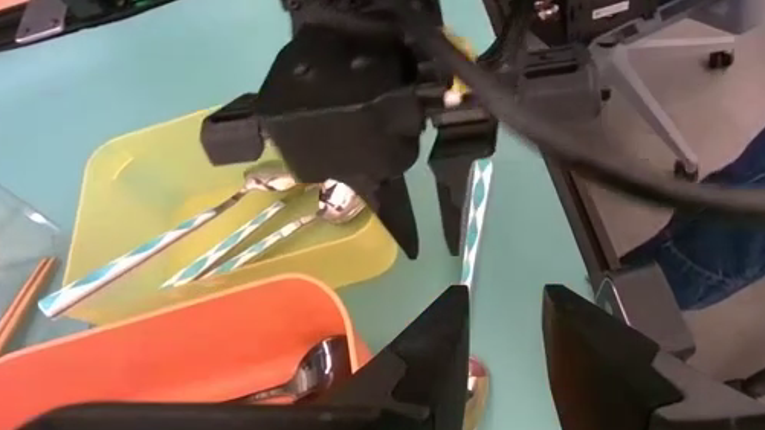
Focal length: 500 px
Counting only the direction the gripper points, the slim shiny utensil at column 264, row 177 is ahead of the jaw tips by 21.5 centimetres.
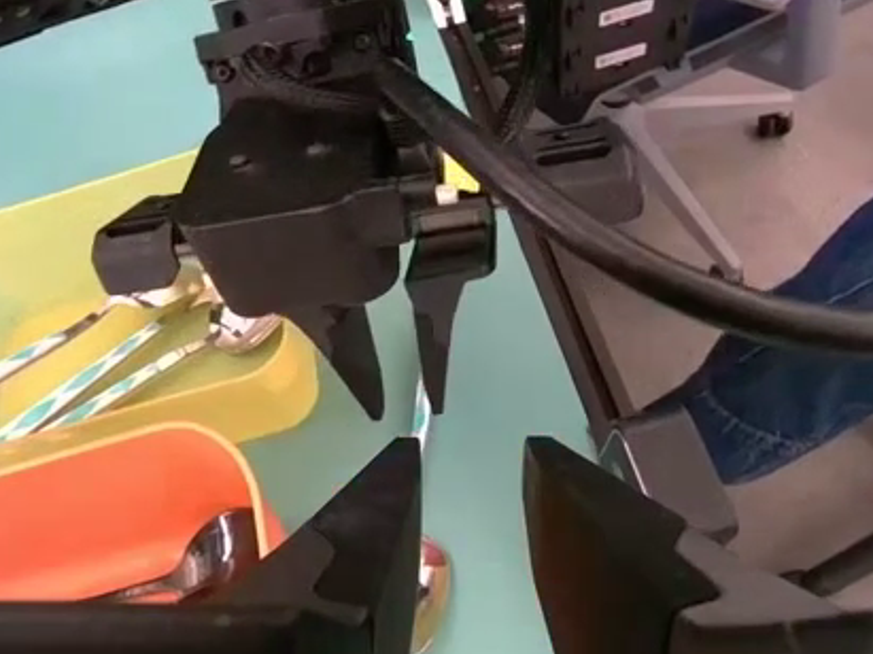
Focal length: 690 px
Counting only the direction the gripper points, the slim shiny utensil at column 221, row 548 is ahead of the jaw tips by 12.6 centimetres.
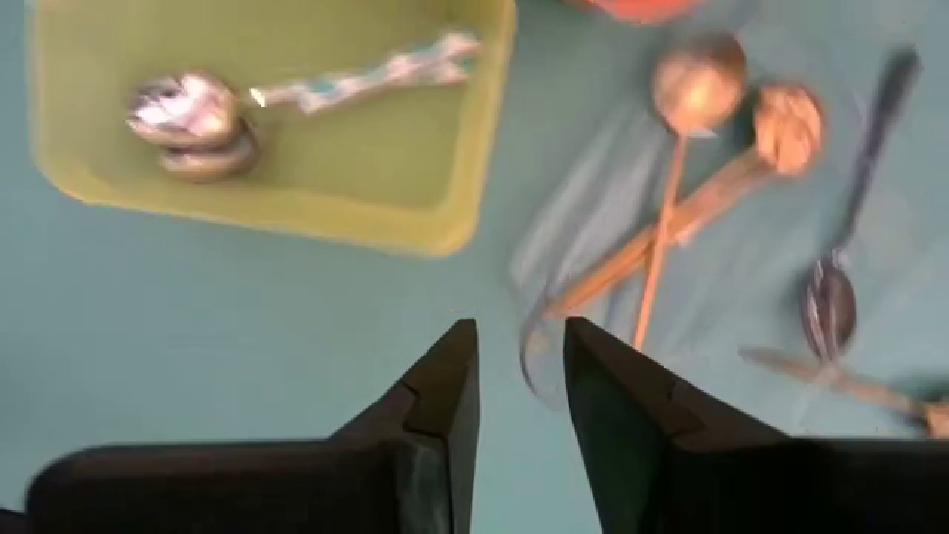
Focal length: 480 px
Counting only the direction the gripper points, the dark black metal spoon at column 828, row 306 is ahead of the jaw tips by 19.2 centimetres.
